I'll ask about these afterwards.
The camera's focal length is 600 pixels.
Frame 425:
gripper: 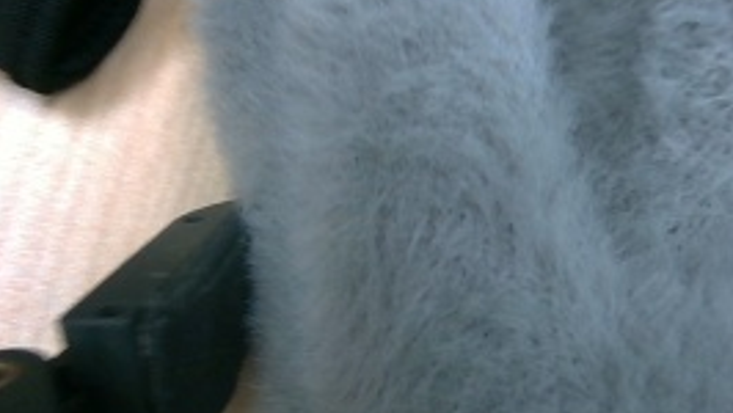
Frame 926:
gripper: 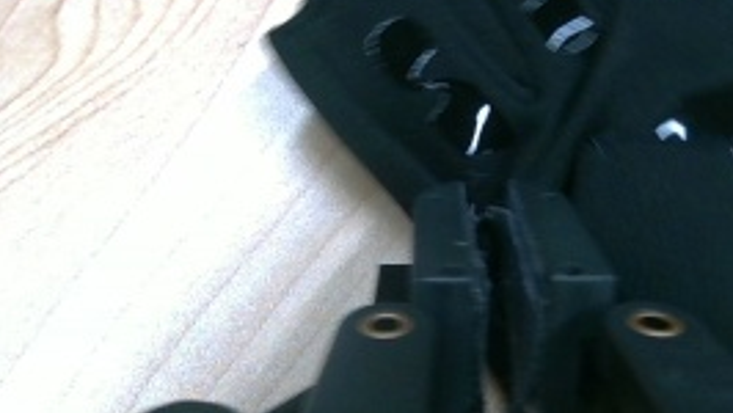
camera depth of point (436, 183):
10.5 centimetres
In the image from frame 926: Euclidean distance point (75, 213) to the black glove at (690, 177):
11.4 centimetres
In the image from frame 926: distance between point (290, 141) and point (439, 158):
3.2 centimetres
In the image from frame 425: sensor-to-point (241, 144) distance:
9.7 centimetres
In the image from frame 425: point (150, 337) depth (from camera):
6.8 centimetres
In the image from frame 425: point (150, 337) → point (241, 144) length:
3.8 centimetres
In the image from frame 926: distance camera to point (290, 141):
12.3 centimetres
